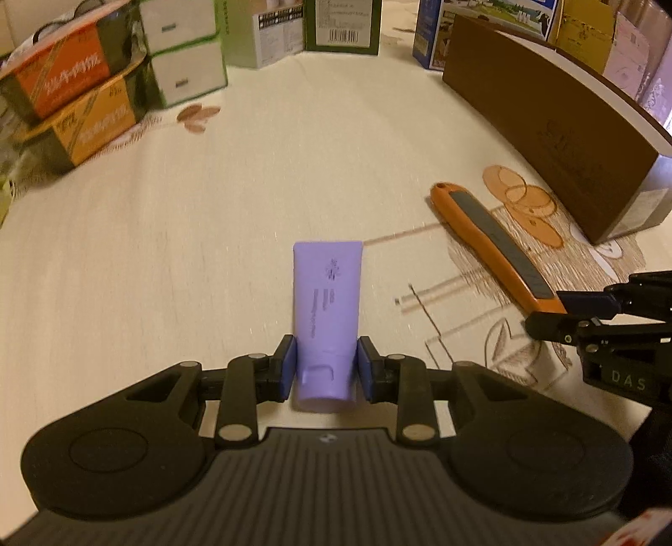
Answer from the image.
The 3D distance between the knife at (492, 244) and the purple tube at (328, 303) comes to 12.3 centimetres.
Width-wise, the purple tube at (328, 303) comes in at 3.2 centimetres.
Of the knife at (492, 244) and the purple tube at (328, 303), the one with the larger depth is the knife.
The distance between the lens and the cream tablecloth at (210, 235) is 21.8 centimetres.
